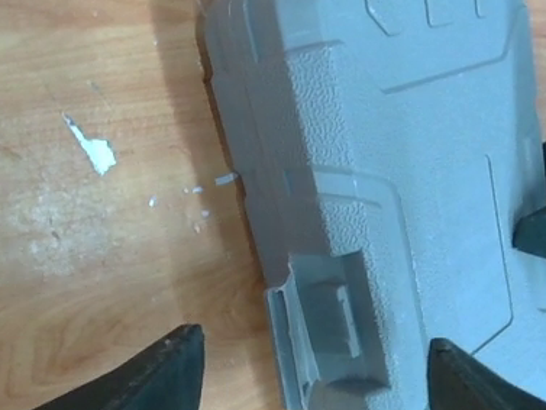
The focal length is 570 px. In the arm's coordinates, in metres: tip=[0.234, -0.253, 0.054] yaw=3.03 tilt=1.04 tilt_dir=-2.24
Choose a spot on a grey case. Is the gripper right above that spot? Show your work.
Grey case: at (372, 84)
Where the gripper would land: (219, 324)
Error right in the image ≈ 0.017 m
Error up in the image ≈ 0.070 m
Image right, in the arm's axes = (cos(yaw), sin(yaw)) = (cos(3.03), sin(3.03)) = (-0.994, 0.111)
Image up, in the arm's axes = (-sin(yaw), cos(yaw)) = (-0.111, -0.994)
Move = error right × image right + error up × image up = 0.017 × (-0.994, 0.111) + 0.070 × (-0.111, -0.994) = (-0.025, -0.068) m
New position = tip + move = (0.234, -0.253) + (-0.025, -0.068) = (0.209, -0.321) m
Length of the move = √((-0.025)² + (-0.068)²) = 0.072 m
Lined up (within 0.02 m)? 0.072 ≥ 0.02, so no
